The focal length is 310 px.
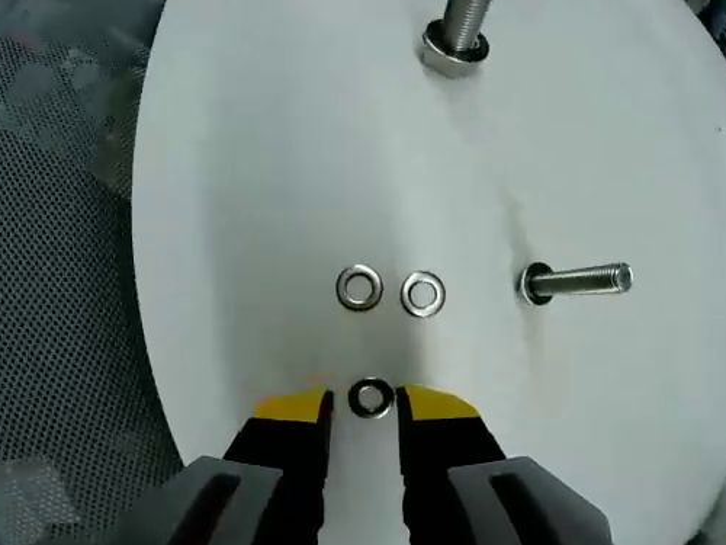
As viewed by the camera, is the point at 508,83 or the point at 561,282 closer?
the point at 561,282

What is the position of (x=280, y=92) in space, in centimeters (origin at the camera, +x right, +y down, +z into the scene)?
(-4.2, -9.2, 13.4)

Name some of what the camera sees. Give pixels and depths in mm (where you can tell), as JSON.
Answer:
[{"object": "table", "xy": [272, 127], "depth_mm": 133}, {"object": "large stud", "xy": [462, 12], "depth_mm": 96}, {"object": "chair", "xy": [25, 271]}, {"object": "small stud", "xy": [574, 282], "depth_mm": 95}]

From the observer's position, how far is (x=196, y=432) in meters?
0.122

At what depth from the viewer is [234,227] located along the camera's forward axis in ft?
0.423

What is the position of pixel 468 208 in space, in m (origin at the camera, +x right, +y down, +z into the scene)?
(0.047, -0.028, 0.131)

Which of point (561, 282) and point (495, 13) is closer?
point (561, 282)

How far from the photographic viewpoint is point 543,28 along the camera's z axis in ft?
0.465

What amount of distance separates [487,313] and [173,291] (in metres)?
0.145

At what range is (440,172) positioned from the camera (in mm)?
132

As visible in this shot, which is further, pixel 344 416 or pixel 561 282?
pixel 344 416

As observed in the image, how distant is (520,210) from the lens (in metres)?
0.131

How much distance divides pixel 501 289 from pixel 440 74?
0.115 meters

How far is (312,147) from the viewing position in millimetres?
132

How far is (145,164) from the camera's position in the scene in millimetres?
131

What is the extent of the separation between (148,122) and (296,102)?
3.71 inches

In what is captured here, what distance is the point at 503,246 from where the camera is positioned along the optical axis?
130mm

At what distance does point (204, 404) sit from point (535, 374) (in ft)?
0.518
